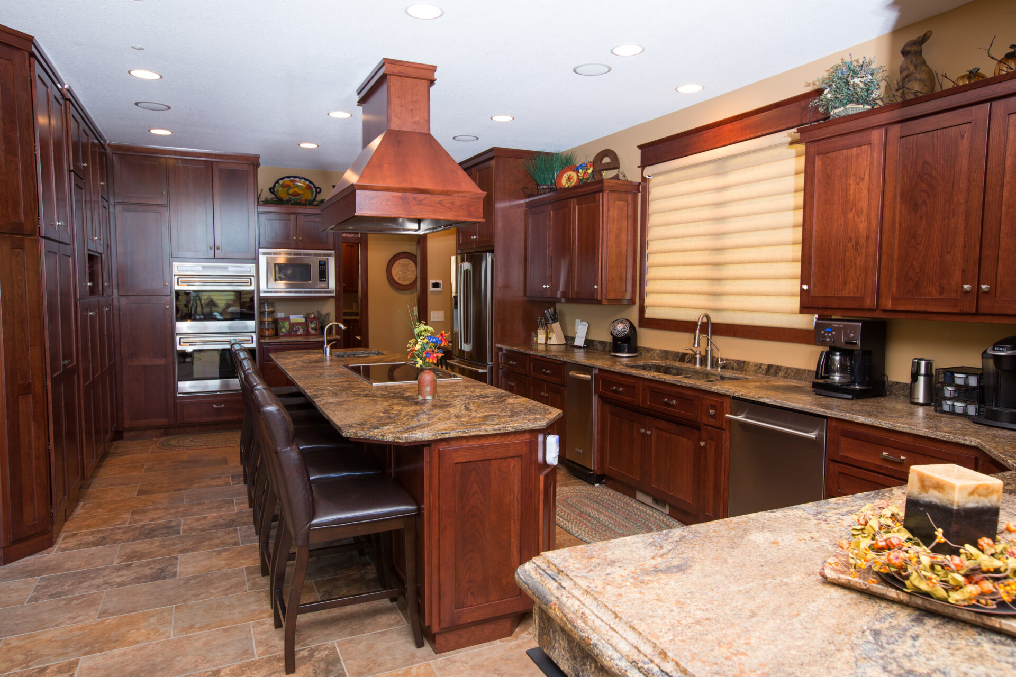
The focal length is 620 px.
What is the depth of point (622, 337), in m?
4.805
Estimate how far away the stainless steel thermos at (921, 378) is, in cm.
282.0
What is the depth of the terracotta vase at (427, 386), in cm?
291.8
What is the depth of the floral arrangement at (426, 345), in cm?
305.1
